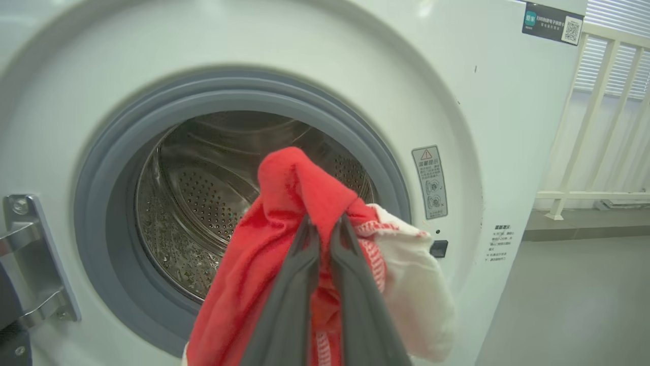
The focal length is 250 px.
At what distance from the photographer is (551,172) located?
1290 mm

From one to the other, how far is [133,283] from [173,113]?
19.3cm

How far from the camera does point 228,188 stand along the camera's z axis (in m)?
0.56

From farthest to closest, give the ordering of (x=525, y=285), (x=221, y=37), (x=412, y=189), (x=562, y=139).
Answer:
(x=562, y=139)
(x=525, y=285)
(x=412, y=189)
(x=221, y=37)

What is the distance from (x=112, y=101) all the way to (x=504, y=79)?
316 millimetres

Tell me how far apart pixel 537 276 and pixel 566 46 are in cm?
109.2

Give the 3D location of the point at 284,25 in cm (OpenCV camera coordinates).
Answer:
(-2.9, -11.1, 18.1)

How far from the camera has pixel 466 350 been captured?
305 mm

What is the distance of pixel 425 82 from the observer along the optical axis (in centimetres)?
20.8

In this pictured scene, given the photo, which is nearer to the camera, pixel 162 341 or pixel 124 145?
pixel 124 145

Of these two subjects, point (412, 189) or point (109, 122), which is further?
point (412, 189)

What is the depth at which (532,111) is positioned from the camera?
22.2cm

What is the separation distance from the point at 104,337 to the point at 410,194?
0.34 meters

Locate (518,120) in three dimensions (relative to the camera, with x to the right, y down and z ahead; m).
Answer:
(0.178, -0.051, 0.222)

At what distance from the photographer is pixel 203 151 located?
0.52m

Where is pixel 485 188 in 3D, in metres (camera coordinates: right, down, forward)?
(0.156, 0.012, 0.238)

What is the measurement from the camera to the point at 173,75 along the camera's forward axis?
18.3 centimetres

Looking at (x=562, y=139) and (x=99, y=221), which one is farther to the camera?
(x=562, y=139)

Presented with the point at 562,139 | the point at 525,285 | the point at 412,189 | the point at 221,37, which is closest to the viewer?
the point at 221,37

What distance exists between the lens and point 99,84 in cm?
17.5

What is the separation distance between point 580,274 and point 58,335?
1.51 m

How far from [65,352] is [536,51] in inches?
21.13

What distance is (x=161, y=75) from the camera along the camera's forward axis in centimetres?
18.1
